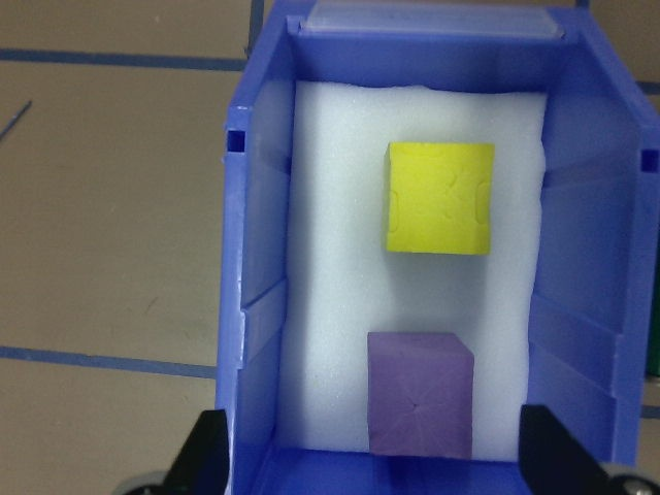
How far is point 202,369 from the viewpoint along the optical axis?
375mm

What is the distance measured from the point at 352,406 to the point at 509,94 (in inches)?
9.46

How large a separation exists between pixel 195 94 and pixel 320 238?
0.485 feet

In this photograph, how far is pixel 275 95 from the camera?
276mm

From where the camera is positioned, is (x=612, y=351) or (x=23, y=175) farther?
(x=23, y=175)

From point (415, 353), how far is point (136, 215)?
0.238 meters

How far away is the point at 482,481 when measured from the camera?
1.051 feet

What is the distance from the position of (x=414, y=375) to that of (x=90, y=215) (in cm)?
27.5

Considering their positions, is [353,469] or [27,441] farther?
[27,441]

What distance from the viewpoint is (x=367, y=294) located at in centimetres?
33.3

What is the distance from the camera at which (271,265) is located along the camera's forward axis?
0.292m

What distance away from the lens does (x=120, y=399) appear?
1.253ft

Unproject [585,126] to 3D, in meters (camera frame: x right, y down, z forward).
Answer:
(0.143, -0.069, 0.271)

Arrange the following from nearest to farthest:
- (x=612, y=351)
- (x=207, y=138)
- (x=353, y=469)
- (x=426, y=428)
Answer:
(x=612, y=351)
(x=426, y=428)
(x=353, y=469)
(x=207, y=138)

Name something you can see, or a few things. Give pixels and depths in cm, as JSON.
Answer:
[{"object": "purple block", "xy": [421, 394], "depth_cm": 27.2}, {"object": "yellow block", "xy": [440, 198], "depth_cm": 26.9}]

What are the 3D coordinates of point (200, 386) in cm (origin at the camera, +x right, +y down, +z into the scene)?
(-10.5, 10.9, 37.6)

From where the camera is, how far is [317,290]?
33.5cm

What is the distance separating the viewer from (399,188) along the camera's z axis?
0.886ft
